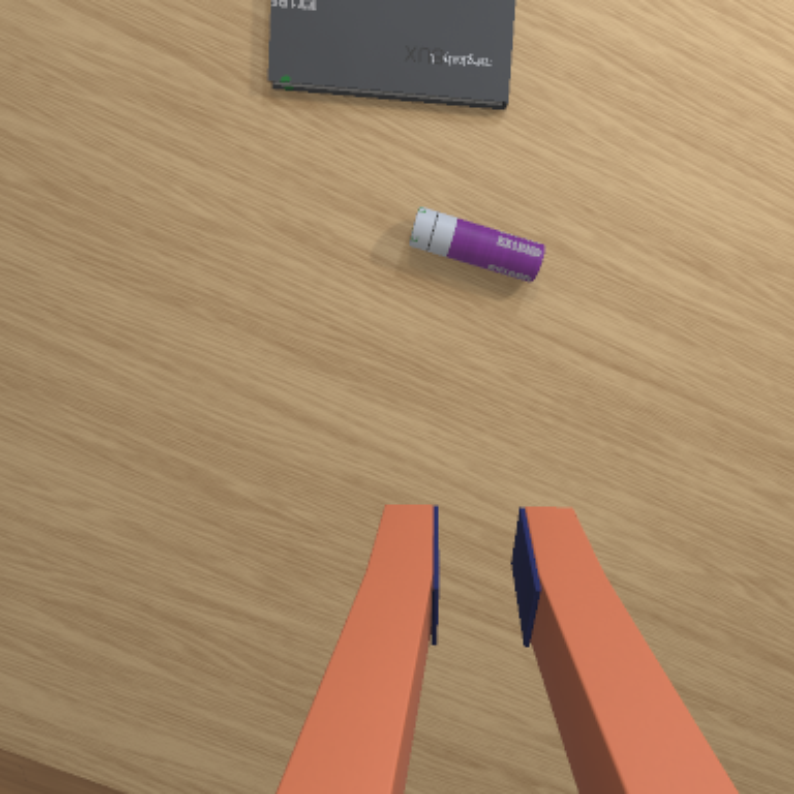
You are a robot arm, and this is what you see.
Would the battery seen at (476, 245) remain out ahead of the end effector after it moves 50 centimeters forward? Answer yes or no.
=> No
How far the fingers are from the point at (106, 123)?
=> 30.3 centimeters
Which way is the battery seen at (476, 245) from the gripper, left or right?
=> Right
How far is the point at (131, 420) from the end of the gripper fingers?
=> 25.5 centimeters
